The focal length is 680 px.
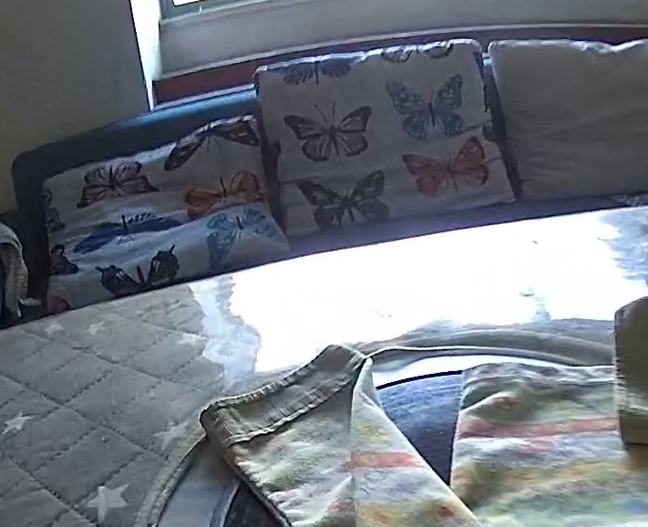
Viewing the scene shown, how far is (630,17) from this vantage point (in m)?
2.541

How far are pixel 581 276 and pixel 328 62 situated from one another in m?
1.400

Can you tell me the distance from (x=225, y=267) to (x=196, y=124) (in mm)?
479

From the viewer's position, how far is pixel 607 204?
1.676 m

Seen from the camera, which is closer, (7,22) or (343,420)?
(343,420)

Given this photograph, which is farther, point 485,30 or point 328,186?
point 485,30

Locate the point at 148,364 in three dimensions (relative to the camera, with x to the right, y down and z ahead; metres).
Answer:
(-0.124, 0.066, 0.463)

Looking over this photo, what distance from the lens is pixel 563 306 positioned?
439 millimetres

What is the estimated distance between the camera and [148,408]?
0.405 meters

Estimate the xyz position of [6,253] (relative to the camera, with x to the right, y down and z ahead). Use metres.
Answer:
(-0.798, -0.065, 1.582)

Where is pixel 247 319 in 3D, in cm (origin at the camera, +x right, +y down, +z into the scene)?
(-5.7, 4.0, 50.0)

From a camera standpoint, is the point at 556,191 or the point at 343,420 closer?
the point at 343,420

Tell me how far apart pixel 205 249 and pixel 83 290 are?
30.6cm

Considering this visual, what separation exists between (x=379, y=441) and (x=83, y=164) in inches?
67.65

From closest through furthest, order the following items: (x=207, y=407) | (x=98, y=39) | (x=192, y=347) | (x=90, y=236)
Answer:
1. (x=207, y=407)
2. (x=192, y=347)
3. (x=90, y=236)
4. (x=98, y=39)

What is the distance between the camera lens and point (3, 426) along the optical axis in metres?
0.421

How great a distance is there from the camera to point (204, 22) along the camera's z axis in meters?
2.439

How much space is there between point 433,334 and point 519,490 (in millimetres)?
160

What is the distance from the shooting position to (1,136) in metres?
1.889

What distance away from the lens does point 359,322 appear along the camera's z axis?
18.33 inches

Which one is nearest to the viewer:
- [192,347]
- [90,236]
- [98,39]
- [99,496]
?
[99,496]

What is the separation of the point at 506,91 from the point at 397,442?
5.479 ft

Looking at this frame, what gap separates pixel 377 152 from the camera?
1751mm
